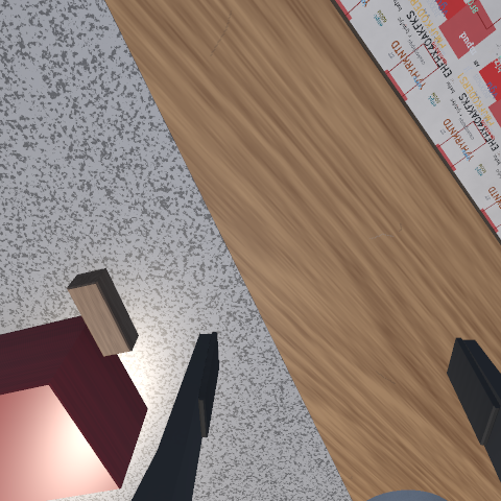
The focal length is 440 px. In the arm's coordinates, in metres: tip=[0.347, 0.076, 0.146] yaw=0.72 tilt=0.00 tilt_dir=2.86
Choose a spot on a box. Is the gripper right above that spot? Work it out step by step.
Box: pixel (36, 414)
Going straight down, the gripper lands at: (307, 191)
Offset right in the image ≈ -0.145 m
Offset up in the image ≈ -0.105 m
Image right, in the arm's axes = (cos(yaw), sin(yaw)) = (cos(0.72), sin(0.72)) = (0.752, 0.659)
Image up, in the arm's axes = (-sin(yaw), cos(yaw)) = (-0.659, 0.752)
Move = offset right · image right + offset up · image up = -0.145 · (0.752, 0.659) + (-0.105) · (-0.659, 0.752) = (-0.040, -0.175) m
New position = tip + move = (0.347, 0.076) + (-0.040, -0.175) = (0.307, -0.099) m
Distance to move = √((-0.040)² + (-0.175)²) = 0.180 m
Lined up (within 0.02 m)? 0.180 ≥ 0.02, so no
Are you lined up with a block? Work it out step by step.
Block: pixel (103, 312)
Going straight down, the gripper lands at: (307, 191)
Offset right in the image ≈ -0.119 m
Offset up in the image ≈ -0.070 m
Image right, in the arm's axes = (cos(yaw), sin(yaw)) = (cos(0.72), sin(0.72)) = (0.752, 0.659)
Image up, in the arm's axes = (-sin(yaw), cos(yaw)) = (-0.659, 0.752)
Move = offset right · image right + offset up · image up = -0.119 · (0.752, 0.659) + (-0.070) · (-0.659, 0.752) = (-0.043, -0.131) m
New position = tip + move = (0.347, 0.076) + (-0.043, -0.131) = (0.304, -0.055) m
Distance to move = √((-0.043)² + (-0.131)²) = 0.138 m
Lined up (within 0.02 m)? 0.138 ≥ 0.02, so no
